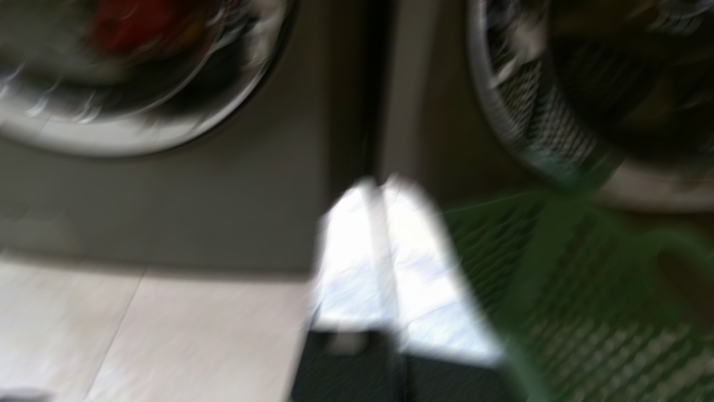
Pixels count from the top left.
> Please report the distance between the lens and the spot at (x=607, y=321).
62.5 cm
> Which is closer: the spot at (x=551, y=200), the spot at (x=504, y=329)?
The spot at (x=551, y=200)
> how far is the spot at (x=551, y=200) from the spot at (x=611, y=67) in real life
17.5 cm
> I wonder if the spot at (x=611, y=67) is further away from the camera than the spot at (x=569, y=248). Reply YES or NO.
NO
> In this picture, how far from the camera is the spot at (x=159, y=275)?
85.1 cm
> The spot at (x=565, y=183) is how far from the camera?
59.1 cm
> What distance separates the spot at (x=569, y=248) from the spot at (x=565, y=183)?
10.3 cm
